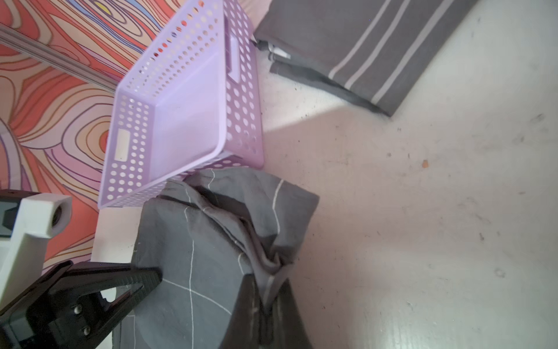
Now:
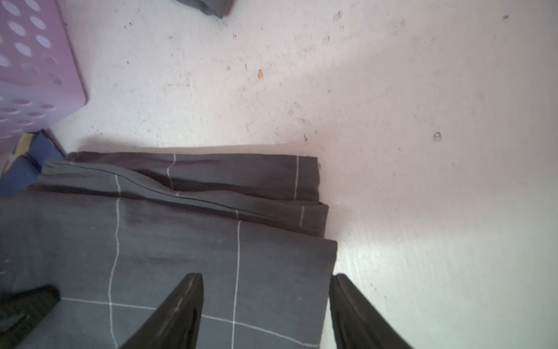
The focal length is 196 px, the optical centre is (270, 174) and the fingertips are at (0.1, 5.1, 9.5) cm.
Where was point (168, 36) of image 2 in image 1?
[334, 126]
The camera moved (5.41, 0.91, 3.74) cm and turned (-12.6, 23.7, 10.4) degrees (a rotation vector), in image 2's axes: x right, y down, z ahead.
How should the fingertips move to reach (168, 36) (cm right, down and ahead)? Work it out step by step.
Same point in image 1: (334, 126)
Lens distortion: small
With the camera's turn undone = (334, 126) rotated by (12.6, -23.7, -10.4) degrees = (238, 75)
Shift in x = 238 − 168 = 70 px
Pixels from centre = 238 − 270 = -32 px
Depth = (focal length × move right − pixels from centre × move ahead) ÷ shift = (196 × 5.41 − (-32) × 3.74) ÷ 70 = (1060.36 − (-119.68)) ÷ 70 = 1180.04 ÷ 70 = 16.9 cm
Right of the camera ≈ -8.9 cm
Down from the camera ≈ -11.1 cm
Offset = (right, down, depth) − fingertips = (-8.9, -11.1, 16.9) − (0.1, 5.1, 9.5) = (-9.0, -16.2, 7.4) cm
Between the fingers? no
